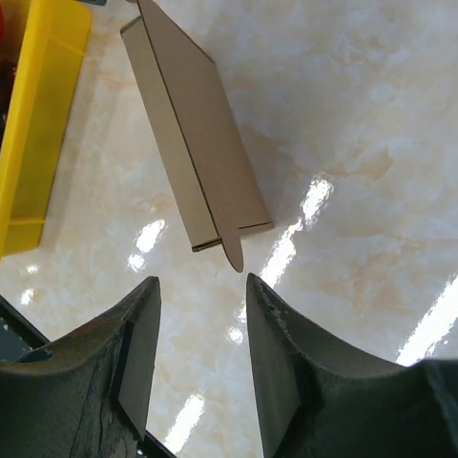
Query: If the robot picked up the box @ (218, 196), which horizontal direction would it need to carry it to reach the yellow plastic tray @ (52, 28)? Format: JSON
Result: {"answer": "left"}
Query: Answer down or up: on screen, which way is the yellow plastic tray @ (52, 28) from the box @ (218, 196)? Format: JSON
Result: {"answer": "up"}
Query: Would 1.5in of travel straight ahead put the fingertips short of the box @ (218, 196)? Format: JSON
Result: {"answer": true}
Query: Will moving the gripper forward by 10in overshoot the yellow plastic tray @ (52, 28) at the fingertips? Format: JSON
Result: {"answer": true}
